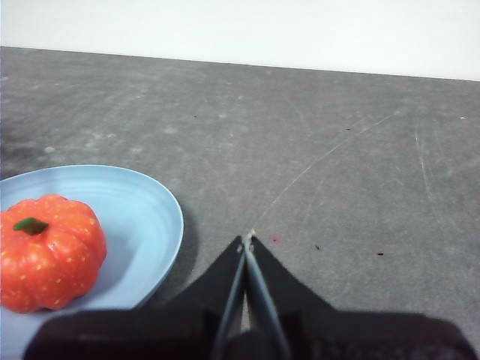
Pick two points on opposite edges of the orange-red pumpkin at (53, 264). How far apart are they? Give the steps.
Real span ≈ 7.7 cm
Endpoints: (53, 194), (53, 309)
Span in the image = 309 − 194 = 115 px
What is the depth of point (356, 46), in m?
0.69
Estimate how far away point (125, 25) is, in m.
0.72
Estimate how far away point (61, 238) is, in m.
0.21
